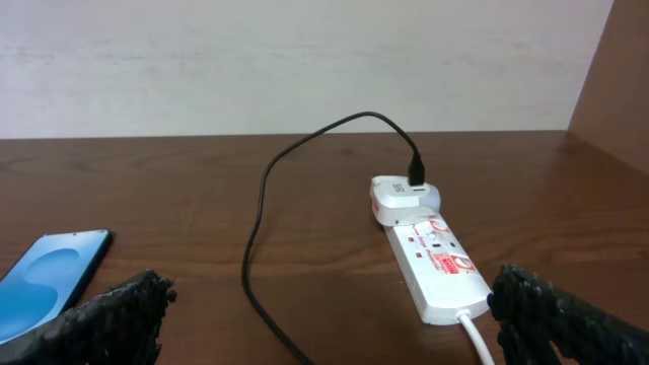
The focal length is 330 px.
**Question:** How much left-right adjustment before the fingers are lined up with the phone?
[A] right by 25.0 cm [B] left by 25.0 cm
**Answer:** B

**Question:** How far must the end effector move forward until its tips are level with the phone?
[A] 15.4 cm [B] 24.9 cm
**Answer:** A

